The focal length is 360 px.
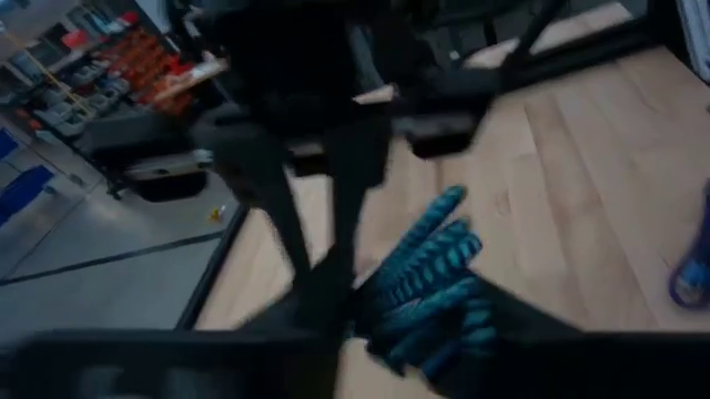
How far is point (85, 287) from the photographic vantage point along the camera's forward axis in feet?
10.24

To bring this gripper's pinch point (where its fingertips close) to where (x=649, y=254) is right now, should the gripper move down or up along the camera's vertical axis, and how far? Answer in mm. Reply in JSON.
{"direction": "down", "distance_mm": 29}

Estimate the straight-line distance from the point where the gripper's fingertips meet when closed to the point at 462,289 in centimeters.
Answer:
3.5

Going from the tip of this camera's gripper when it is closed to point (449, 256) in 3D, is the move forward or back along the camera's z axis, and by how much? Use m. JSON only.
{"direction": "back", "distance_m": 0.022}

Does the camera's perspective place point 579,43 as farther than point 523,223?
Yes

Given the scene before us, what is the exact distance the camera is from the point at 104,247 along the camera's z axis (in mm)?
3537

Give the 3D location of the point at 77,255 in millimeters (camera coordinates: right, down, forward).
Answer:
(-2943, 547, 3727)

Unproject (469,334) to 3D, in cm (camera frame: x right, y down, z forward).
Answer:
(2.3, 2.7, 7.3)

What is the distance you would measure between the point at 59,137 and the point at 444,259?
5251 mm

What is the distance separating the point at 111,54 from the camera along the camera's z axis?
14.938 ft

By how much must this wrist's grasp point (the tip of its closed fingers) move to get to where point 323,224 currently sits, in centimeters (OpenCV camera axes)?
(-6.7, 1.6, 49.2)

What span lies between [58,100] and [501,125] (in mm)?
5101

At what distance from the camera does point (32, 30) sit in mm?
4130

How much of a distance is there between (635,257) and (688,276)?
42 millimetres

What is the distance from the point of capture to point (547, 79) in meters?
0.60

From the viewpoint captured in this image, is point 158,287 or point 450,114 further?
point 158,287

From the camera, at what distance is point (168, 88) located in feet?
9.21

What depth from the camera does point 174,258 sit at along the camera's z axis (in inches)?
109.02

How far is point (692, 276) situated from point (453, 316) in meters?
0.35

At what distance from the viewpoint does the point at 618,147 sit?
43.8 cm

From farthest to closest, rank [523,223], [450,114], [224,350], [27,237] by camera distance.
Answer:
[27,237]
[523,223]
[450,114]
[224,350]

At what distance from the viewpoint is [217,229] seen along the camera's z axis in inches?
109.88

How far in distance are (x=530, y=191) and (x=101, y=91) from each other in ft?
17.76

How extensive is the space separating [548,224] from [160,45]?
596.9cm

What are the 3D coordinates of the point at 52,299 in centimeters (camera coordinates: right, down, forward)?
(-278.5, 88.2, 324.4)

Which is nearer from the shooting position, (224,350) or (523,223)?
(224,350)

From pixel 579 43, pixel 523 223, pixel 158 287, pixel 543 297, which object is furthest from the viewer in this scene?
pixel 158 287
